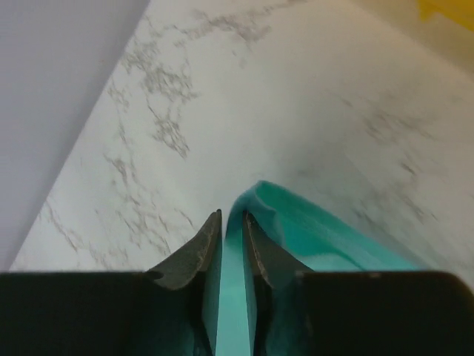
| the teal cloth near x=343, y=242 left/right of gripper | right |
